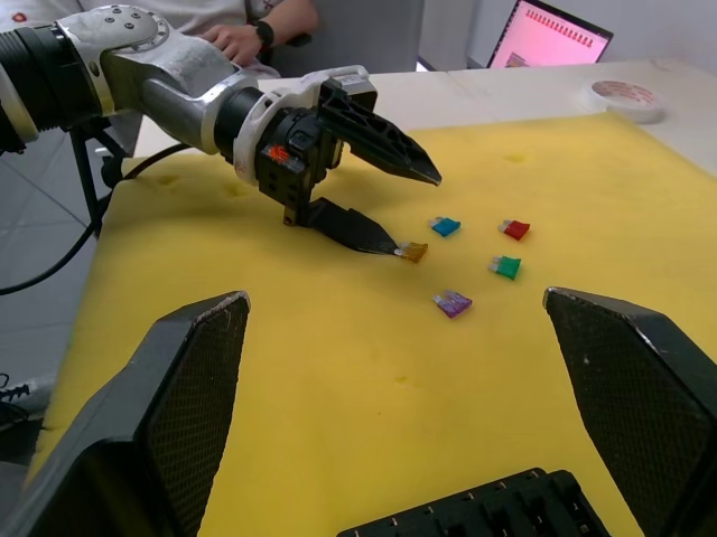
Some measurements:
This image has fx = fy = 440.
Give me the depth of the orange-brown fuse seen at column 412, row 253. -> 30.1 cm
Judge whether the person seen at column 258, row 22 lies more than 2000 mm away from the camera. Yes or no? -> no
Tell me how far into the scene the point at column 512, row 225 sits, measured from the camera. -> 33.3 cm
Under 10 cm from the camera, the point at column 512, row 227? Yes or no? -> no
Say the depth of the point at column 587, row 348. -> 8.8 cm
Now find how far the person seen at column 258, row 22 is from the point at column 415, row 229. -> 84.9 cm
